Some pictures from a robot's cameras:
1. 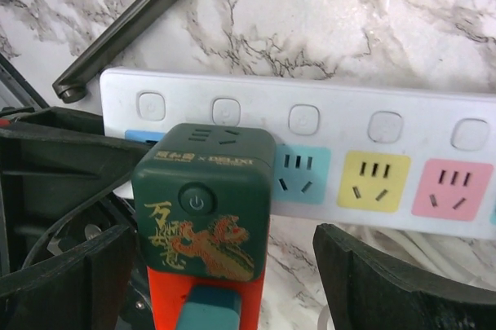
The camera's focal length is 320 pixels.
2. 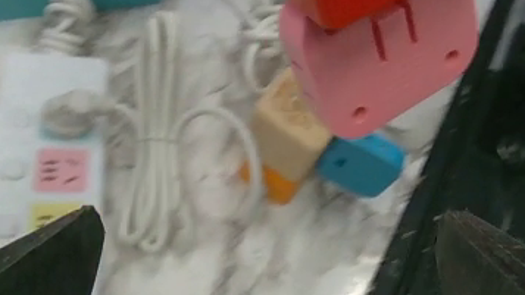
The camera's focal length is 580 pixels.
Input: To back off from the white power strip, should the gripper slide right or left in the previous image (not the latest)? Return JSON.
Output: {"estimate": "left"}
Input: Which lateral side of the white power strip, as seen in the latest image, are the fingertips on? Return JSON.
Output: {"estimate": "right"}
